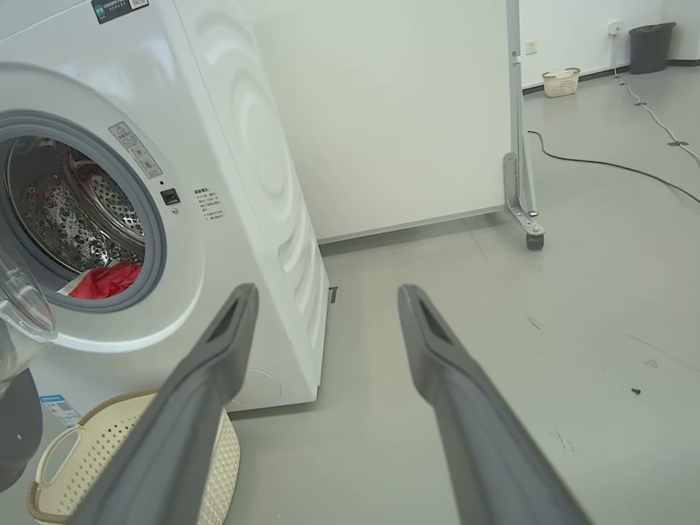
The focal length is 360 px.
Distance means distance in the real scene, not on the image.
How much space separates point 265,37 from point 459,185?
26.19 inches

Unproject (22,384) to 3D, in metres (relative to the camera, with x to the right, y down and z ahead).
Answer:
(-0.458, 0.170, 0.443)

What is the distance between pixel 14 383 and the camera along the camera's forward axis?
42.1cm

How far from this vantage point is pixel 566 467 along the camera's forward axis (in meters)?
0.537

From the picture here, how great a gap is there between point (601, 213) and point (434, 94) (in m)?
0.632

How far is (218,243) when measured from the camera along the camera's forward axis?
0.523 metres

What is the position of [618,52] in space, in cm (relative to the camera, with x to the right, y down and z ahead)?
(183.7, -143.7, 270.1)

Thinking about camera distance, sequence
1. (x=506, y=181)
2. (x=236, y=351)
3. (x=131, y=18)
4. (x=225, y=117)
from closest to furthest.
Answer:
(x=236, y=351) < (x=131, y=18) < (x=225, y=117) < (x=506, y=181)

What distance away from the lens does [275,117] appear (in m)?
0.797

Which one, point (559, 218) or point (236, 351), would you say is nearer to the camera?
point (236, 351)

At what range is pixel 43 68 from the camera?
0.418 m

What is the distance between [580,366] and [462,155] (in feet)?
2.117

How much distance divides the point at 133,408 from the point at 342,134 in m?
0.850

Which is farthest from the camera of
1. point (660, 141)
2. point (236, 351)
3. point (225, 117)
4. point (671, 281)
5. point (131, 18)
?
point (660, 141)

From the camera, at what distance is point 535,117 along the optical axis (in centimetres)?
226.7

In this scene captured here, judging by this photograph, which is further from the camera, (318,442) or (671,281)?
(671,281)

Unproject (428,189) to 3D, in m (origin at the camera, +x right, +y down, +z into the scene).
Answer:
(0.229, -0.218, 1.136)

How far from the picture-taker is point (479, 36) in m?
0.946

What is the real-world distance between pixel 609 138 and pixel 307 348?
5.630ft

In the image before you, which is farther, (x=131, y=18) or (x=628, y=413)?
(x=628, y=413)

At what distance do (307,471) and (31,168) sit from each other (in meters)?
0.734

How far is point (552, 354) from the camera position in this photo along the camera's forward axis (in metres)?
0.734

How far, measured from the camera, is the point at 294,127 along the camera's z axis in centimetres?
102.4
